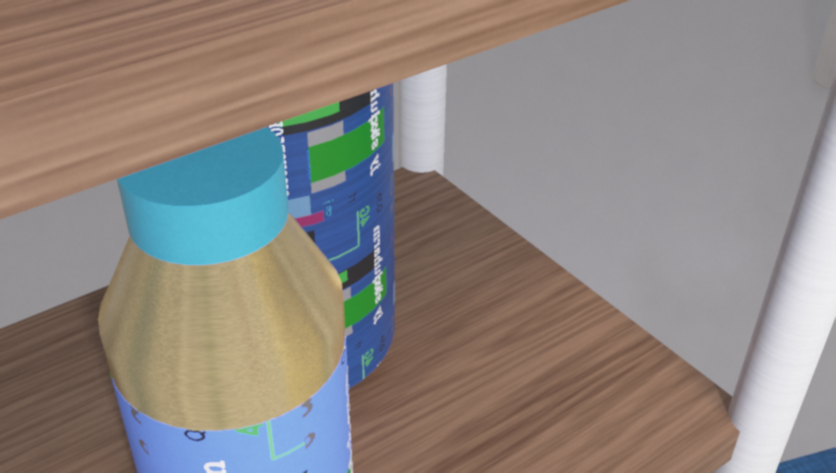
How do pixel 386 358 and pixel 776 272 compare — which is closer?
pixel 776 272

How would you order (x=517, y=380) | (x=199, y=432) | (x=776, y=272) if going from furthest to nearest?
1. (x=517, y=380)
2. (x=776, y=272)
3. (x=199, y=432)

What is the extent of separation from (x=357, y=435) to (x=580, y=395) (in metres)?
0.067

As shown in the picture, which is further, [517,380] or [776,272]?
[517,380]

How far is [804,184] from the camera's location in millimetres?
223

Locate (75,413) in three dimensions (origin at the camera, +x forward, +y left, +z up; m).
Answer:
(0.273, 0.098, -0.051)

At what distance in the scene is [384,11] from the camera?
11.3 cm

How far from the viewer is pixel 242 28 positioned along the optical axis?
0.340 feet

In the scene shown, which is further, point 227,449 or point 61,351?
point 61,351

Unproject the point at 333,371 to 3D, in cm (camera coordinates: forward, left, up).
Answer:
(19.3, 1.7, -2.7)

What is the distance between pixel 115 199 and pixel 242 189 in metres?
2.033

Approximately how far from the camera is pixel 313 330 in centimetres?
18.2

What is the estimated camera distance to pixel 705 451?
0.264 metres

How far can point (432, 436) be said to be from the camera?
267mm

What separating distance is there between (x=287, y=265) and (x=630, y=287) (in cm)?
176.2

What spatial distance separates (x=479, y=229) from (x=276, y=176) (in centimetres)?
18.0

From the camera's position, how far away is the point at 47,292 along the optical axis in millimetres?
1851

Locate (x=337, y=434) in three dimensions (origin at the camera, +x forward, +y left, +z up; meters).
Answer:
(0.205, 0.017, -0.043)

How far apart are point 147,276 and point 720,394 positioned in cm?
18.0

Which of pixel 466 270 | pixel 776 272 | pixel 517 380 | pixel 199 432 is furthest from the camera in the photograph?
pixel 466 270

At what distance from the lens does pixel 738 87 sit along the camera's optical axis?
2517 mm

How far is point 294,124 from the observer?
0.696ft

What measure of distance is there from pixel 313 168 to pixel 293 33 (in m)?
0.115
